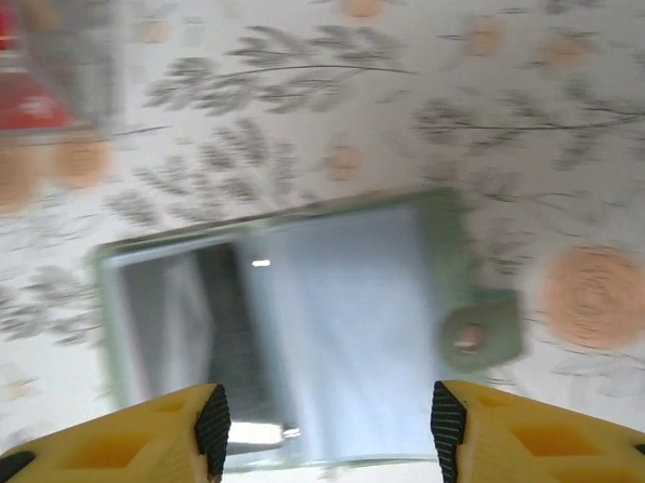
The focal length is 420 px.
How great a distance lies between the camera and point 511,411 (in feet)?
0.240

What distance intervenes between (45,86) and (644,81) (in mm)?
224

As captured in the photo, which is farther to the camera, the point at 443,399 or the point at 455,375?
the point at 455,375

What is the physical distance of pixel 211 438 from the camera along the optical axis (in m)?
0.081

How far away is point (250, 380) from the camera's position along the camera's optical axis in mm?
173

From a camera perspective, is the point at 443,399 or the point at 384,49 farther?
the point at 384,49

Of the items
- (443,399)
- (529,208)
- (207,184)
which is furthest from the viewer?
(207,184)

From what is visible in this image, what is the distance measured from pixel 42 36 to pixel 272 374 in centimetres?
15.8

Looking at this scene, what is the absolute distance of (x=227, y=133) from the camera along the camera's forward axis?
176 millimetres

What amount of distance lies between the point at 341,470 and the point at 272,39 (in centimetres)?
17.9

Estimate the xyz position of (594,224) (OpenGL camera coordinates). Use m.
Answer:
(0.100, 0.006, -0.152)

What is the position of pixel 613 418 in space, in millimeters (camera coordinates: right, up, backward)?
(108, -66, -155)

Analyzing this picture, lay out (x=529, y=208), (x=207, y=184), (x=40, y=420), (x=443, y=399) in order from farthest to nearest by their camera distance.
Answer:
(x=40, y=420) → (x=207, y=184) → (x=529, y=208) → (x=443, y=399)

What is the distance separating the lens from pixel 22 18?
15.0 centimetres

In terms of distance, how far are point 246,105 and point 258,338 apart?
3.77 inches

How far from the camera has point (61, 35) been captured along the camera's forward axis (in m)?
0.166

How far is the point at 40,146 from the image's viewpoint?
0.192 metres

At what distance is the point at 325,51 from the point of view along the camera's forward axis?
6.56 inches

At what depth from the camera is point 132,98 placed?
0.183m

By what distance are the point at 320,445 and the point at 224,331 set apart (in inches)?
2.41

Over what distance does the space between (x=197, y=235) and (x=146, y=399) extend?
7.5 centimetres

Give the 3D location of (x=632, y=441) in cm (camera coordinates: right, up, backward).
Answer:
(4.6, -3.0, -6.2)

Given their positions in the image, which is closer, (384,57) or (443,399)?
(443,399)
